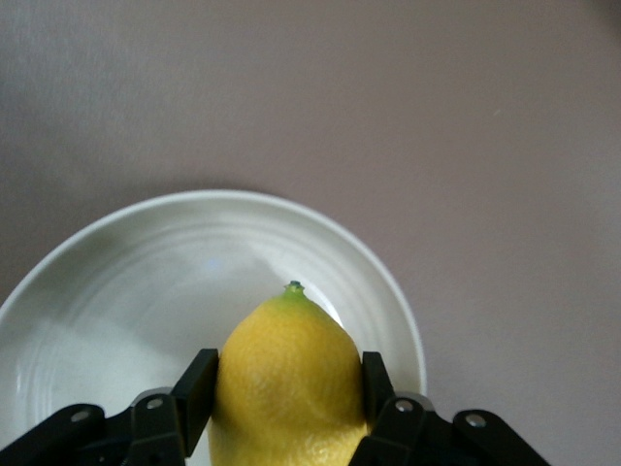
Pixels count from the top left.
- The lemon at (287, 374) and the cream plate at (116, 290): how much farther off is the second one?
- 0.036m
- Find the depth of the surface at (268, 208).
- 0.170m
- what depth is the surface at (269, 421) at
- 0.126m
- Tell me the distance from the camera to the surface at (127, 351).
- 0.171m
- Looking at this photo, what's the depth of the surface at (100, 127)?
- 0.174m
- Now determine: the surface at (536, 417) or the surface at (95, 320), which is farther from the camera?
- the surface at (536, 417)
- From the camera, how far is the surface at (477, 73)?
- 0.220m
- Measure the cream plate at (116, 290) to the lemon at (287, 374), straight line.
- 0.090m
